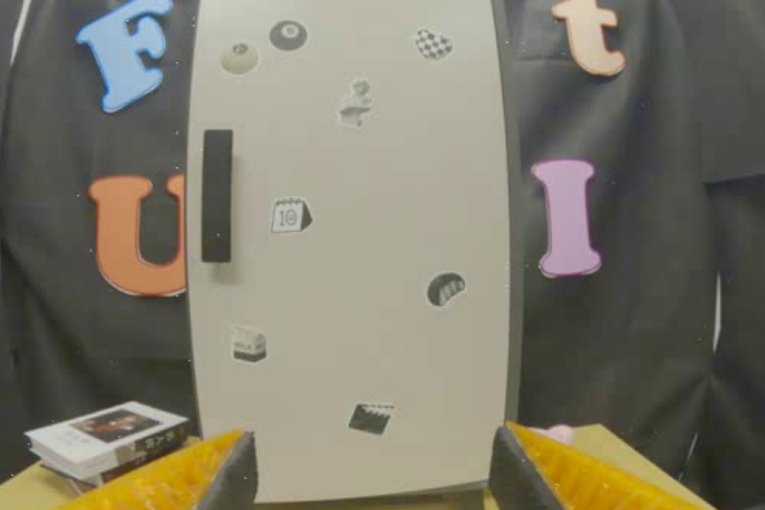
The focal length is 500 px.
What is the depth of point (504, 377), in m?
0.528
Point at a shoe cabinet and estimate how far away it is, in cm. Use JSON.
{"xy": [351, 210], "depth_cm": 50.9}
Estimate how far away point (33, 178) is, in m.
0.976
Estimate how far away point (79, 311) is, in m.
0.997
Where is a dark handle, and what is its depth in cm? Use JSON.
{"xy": [217, 195], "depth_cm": 48.6}
